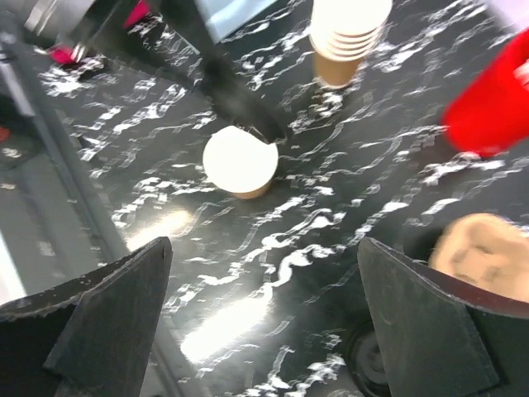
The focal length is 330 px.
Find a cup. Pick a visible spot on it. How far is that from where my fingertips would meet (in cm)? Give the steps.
Where the fingertips would meet: at (263, 244), depth ~ 14.9 cm
Cup: at (240, 161), depth ~ 39.9 cm
Forward = object depth - fingertip depth = 39.9 - 14.9 = 25.0 cm
Right of the fingertips ~ -3.2 cm
Down from the fingertips ~ -6.9 cm
Total distance = sqrt(forward**2 + right**2 + down**2) = sqrt(25.0**2 + (-3.2)**2 + (-6.9)**2) = 26.1 cm
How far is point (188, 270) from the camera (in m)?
0.463
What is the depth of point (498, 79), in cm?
37.2
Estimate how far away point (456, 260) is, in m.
0.408
